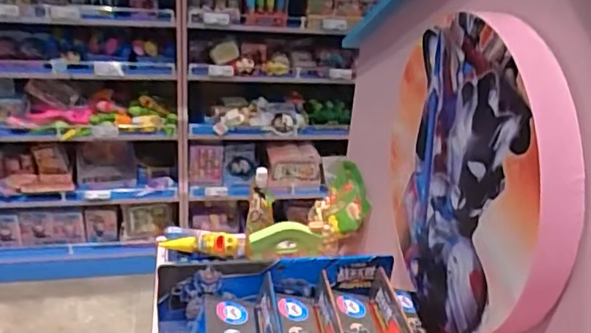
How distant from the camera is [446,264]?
53.0 centimetres

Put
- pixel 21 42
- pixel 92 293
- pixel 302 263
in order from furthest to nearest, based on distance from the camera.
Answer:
pixel 92 293
pixel 21 42
pixel 302 263

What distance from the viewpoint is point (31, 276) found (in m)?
2.315

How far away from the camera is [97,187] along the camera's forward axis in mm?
2223

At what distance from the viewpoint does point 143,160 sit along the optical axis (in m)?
2.353

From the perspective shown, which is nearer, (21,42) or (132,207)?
(21,42)

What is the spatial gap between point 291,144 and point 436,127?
1.721 meters

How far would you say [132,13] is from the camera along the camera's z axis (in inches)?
79.43

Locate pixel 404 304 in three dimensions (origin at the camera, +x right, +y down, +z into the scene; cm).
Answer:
(12.7, 16.1, 65.1)

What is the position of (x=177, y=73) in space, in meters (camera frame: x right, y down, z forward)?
(-0.440, -0.347, 2.119)

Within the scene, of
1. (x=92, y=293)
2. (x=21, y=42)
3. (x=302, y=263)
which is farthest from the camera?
(x=92, y=293)

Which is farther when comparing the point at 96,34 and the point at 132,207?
the point at 132,207

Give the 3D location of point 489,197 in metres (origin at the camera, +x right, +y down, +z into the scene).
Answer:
(0.155, 0.025, 0.447)

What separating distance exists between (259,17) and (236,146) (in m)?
0.537

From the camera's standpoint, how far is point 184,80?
7.063 feet

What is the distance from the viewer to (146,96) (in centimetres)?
220.0

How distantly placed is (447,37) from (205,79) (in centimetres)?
181.0

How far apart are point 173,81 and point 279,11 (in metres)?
0.484

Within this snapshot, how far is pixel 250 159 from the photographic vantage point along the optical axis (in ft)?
7.695

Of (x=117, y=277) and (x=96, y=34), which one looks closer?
(x=96, y=34)

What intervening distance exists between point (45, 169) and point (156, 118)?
1.628ft

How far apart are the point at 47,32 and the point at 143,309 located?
107.8cm

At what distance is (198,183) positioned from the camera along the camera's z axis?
2.356m
